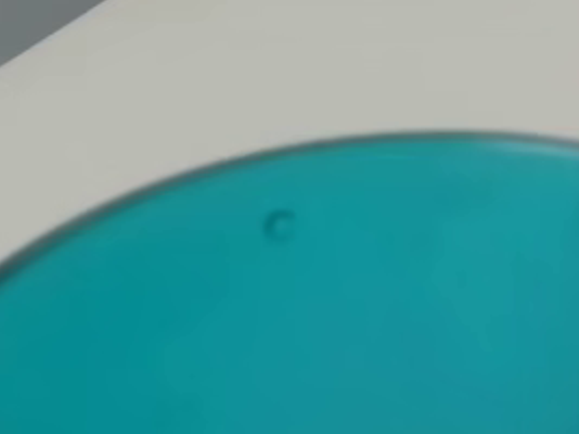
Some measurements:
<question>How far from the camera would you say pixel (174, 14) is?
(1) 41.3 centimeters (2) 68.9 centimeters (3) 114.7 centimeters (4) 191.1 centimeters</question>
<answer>(1)</answer>
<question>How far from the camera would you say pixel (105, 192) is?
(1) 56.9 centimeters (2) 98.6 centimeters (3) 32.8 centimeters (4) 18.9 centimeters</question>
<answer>(3)</answer>
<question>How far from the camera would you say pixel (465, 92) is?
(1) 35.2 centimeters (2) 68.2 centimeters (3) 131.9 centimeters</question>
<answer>(1)</answer>
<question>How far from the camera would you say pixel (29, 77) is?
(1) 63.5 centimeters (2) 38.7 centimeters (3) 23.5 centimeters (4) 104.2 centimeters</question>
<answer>(2)</answer>
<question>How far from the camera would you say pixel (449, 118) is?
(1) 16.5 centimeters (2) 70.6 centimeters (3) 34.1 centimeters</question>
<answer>(3)</answer>
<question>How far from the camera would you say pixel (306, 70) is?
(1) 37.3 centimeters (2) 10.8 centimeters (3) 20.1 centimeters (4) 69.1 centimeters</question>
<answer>(1)</answer>
